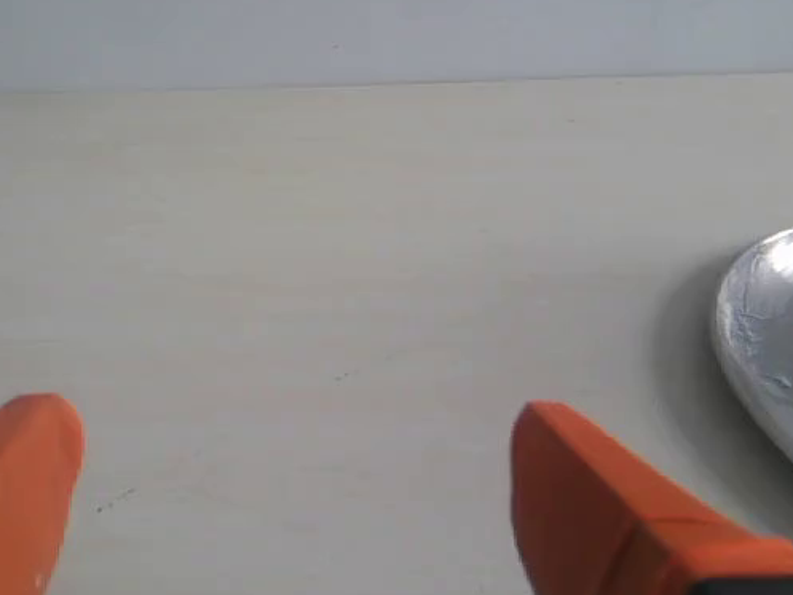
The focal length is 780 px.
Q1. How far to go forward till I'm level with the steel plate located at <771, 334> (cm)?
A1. 22.9

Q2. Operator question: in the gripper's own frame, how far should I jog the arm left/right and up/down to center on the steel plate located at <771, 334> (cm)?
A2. 22.0 to the right / 9.4 down

